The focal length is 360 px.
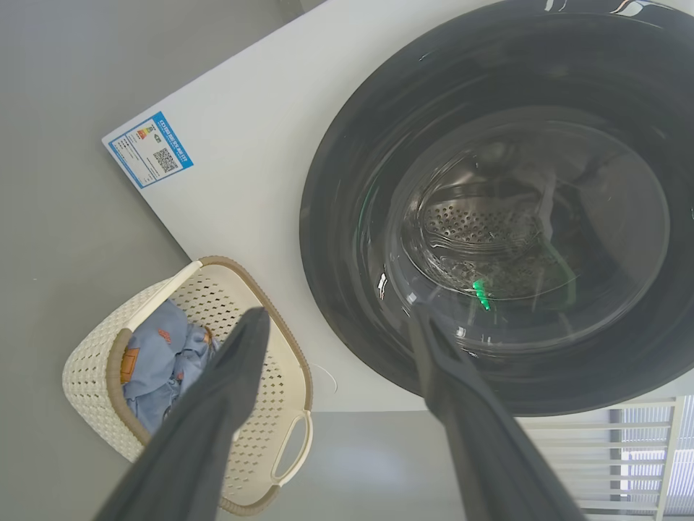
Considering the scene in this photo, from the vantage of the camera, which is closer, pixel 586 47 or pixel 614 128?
pixel 586 47

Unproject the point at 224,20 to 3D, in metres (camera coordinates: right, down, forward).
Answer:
(-0.249, -0.487, 0.710)

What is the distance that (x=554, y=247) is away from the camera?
0.439 metres

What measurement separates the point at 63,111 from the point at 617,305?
682 mm

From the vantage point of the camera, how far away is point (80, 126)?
435 mm

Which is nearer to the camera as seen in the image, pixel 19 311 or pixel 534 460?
pixel 534 460

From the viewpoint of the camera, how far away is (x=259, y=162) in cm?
39.9

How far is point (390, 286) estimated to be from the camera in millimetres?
453

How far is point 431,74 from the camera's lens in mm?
288

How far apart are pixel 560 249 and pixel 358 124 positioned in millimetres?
293

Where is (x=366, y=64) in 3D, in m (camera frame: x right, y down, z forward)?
(0.017, -0.175, 0.317)

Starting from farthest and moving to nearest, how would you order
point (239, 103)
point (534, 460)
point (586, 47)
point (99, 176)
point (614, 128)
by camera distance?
point (99, 176) → point (239, 103) → point (614, 128) → point (586, 47) → point (534, 460)

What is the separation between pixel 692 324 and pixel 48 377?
667 millimetres

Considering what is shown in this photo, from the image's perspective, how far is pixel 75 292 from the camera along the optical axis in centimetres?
40.2

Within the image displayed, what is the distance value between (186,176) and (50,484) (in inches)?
13.81

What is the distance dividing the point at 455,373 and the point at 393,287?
0.382 m

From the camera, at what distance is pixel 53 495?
1.142ft

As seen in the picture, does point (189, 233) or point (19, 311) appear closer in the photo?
point (19, 311)

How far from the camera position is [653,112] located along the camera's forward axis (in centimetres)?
28.3

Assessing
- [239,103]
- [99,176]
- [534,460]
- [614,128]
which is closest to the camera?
[534,460]

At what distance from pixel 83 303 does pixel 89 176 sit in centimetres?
15.6

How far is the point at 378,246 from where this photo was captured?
0.420 m

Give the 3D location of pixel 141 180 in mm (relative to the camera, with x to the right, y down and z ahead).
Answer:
(-264, -102, 458)
